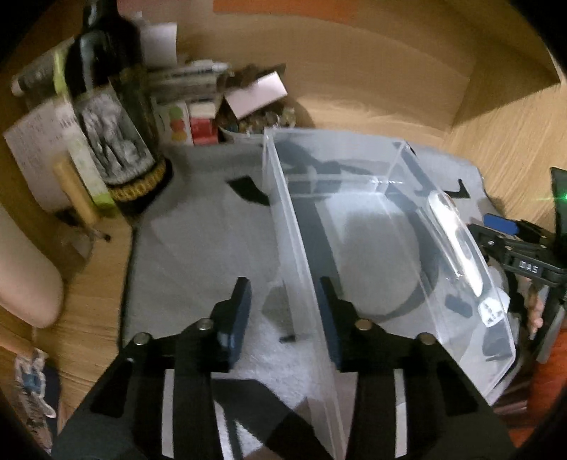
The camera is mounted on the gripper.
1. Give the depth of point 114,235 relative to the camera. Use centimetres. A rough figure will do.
about 19 centimetres
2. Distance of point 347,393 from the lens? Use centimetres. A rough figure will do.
about 13 centimetres
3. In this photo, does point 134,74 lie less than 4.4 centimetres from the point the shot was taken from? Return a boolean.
false
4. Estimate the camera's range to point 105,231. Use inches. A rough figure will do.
about 8 inches
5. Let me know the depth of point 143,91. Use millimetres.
about 118 millimetres
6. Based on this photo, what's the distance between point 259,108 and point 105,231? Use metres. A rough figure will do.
about 0.25 metres
